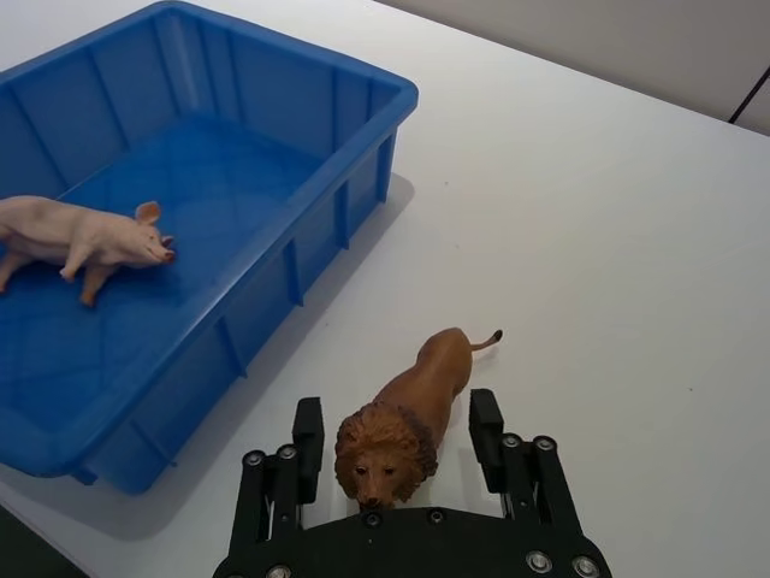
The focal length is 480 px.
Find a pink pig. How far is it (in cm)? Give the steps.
Position in the image: (73, 234)
Endpoints: (83, 302), (88, 207)
Size in the image = sqrt((88 - 83)**2 + (302 - 207)**2) = 95 px
True size ~ 4.6 cm
Depth = focal length * true size / size in the image = 480 * 4.6 / 95 = 23.2 cm
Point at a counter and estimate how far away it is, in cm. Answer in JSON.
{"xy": [603, 242], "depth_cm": 29.7}
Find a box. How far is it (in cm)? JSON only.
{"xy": [397, 98], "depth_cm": 25.0}
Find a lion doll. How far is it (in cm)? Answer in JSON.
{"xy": [402, 426], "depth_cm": 14.4}
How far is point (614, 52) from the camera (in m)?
0.42
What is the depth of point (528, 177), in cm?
33.1
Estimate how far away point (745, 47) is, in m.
0.37
